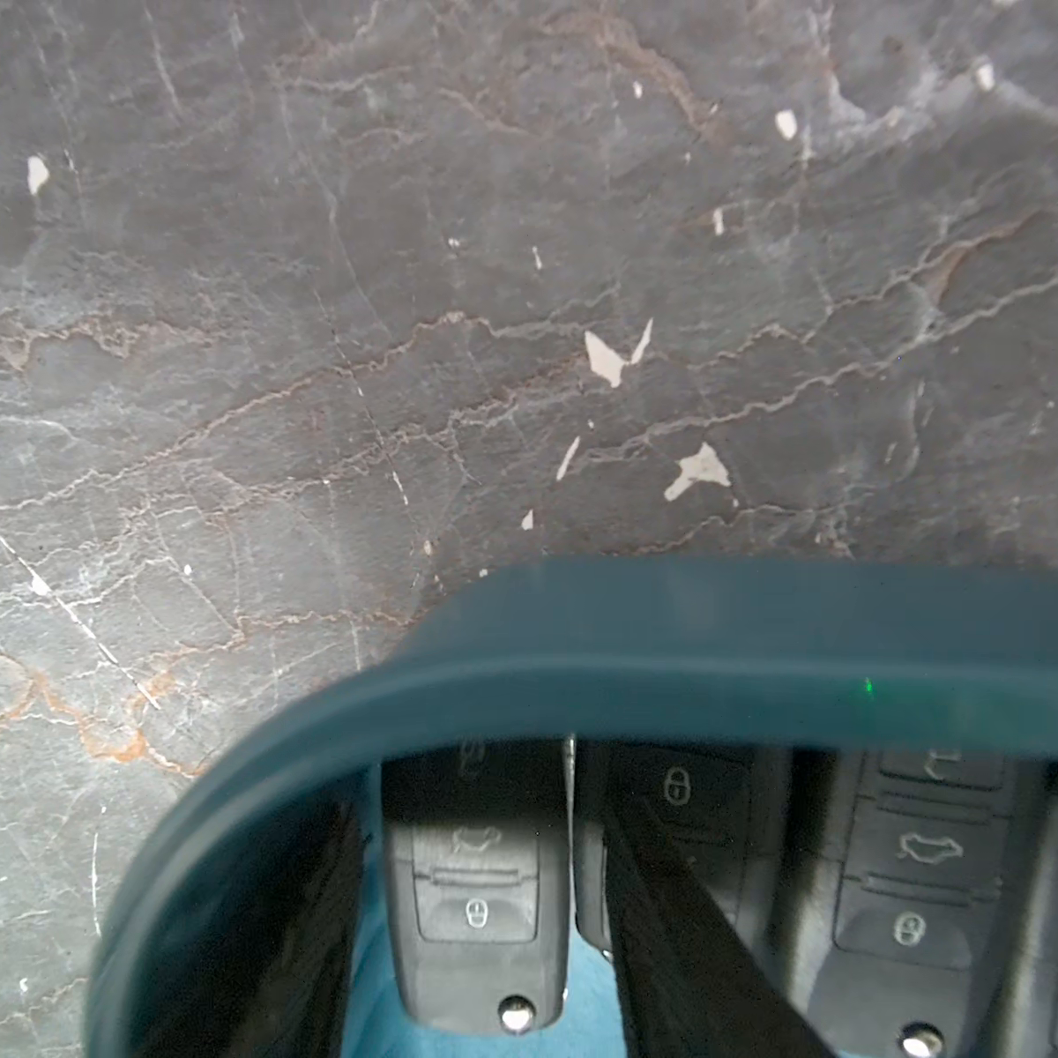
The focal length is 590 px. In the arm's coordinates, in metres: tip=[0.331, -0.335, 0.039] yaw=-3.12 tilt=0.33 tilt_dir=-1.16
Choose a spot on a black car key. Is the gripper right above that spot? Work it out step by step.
Black car key: at (450, 942)
Going straight down, the gripper lands at: (481, 842)
Gap right in the picture ≈ -0.003 m
Gap up in the picture ≈ -0.011 m
Picture right, in the arm's axes = (cos(yaw), sin(yaw)) = (cos(-3.12), sin(-3.12)) = (-1.000, -0.022)
Picture up, in the arm's axes = (-sin(yaw), cos(yaw)) = (0.022, -1.000)
Move = gap right * picture right + gap up * picture up = -0.003 * (-1.000, -0.022) + (-0.011) * (0.022, -1.000) = (0.003, 0.011) m
Goal = tip + move = (0.331, -0.335) + (0.003, 0.011) = (0.334, -0.324) m
Distance to move = sqrt(0.003^2 + 0.011^2) = 0.011 m
Lined up (within 0.02 m)? 0.011 < 0.02, so yes
